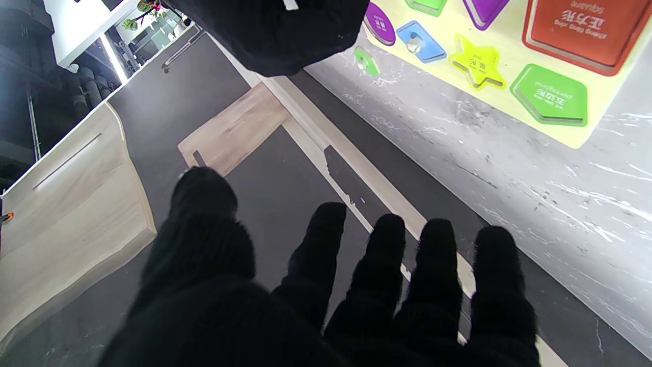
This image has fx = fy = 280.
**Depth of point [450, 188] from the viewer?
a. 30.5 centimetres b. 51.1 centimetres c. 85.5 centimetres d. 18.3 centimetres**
b.

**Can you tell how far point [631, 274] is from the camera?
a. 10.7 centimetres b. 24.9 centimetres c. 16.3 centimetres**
b.

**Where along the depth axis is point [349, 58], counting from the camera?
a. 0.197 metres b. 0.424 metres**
b.

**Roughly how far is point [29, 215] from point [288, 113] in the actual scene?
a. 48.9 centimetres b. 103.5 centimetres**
b.

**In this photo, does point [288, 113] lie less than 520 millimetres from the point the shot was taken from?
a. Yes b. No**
b.

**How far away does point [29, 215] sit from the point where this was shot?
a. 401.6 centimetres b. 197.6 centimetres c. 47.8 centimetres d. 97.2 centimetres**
d.

